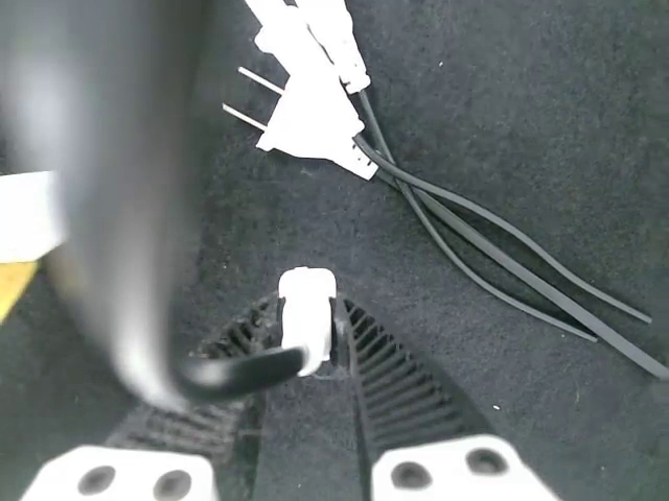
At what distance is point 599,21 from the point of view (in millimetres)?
148

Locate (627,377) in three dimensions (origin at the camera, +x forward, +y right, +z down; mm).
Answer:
(183, 115, 51)

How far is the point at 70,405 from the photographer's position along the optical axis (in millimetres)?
190

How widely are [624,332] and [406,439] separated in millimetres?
134

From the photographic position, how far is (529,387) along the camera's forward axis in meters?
0.18

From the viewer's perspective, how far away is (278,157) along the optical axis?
0.527 ft

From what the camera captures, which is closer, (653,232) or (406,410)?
(406,410)

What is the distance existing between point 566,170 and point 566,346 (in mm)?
66

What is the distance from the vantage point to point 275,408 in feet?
0.61

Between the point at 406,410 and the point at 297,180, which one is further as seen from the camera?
the point at 297,180

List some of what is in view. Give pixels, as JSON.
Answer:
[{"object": "black cable", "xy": [241, 370]}]

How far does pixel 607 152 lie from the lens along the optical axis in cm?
16.0

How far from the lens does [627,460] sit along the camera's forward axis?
19.3cm

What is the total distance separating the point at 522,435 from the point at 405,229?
9.9 cm

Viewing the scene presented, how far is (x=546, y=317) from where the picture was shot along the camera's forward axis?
175 mm

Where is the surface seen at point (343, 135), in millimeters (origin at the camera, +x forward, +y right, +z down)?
(151, 5, -34)

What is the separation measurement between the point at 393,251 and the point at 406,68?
0.06 metres

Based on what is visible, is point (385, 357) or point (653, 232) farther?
point (653, 232)
